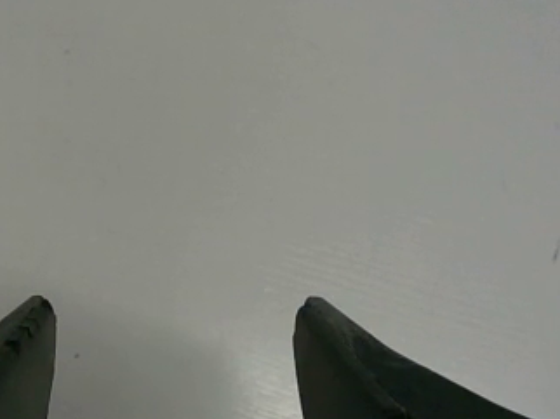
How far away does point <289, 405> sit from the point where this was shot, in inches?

13.7in.

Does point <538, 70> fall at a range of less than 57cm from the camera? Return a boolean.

True

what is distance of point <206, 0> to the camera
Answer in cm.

40.3cm.

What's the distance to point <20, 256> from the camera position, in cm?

34.9cm.

